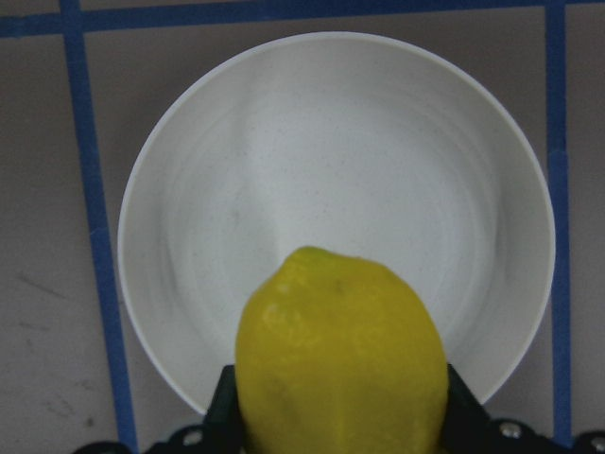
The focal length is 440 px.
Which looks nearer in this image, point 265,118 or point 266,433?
point 266,433

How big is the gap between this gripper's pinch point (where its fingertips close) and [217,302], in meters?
0.087

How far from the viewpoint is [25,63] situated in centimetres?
21.4

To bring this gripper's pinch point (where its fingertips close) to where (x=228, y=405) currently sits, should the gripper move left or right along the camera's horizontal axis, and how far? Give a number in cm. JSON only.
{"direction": "left", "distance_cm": 3.4}

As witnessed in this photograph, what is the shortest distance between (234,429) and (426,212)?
14.0 centimetres

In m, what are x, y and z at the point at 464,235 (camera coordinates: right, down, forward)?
(0.081, 0.004, 0.222)

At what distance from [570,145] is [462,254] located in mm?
77

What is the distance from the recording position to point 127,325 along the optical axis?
0.231 meters

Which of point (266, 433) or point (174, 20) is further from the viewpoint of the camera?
point (174, 20)

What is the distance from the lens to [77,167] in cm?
22.1

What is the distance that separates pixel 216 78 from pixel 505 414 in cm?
22.7

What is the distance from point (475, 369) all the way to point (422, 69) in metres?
0.146

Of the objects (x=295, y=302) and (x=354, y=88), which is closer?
(x=295, y=302)

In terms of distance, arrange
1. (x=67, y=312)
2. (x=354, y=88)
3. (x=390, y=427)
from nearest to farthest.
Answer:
(x=390, y=427) < (x=354, y=88) < (x=67, y=312)

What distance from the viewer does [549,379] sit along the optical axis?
9.28 inches

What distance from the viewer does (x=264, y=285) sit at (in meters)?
0.140

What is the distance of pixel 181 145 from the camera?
0.663 ft

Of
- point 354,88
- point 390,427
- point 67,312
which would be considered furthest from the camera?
point 67,312

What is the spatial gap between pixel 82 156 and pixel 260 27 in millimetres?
109

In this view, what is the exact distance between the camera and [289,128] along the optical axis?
214 millimetres

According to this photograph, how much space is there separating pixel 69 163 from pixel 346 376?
0.588 ft

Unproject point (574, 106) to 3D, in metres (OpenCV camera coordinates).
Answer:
(0.134, -0.060, 0.217)

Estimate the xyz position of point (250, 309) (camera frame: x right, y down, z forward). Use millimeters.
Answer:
(-17, 26, 138)

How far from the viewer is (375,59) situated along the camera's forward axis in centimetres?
19.7

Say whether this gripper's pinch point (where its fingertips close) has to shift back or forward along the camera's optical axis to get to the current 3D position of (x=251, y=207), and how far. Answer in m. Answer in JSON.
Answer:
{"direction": "forward", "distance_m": 0.059}

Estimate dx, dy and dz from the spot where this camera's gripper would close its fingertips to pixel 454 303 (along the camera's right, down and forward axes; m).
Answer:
(0.065, -0.018, 0.066)

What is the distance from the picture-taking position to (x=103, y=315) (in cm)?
23.1
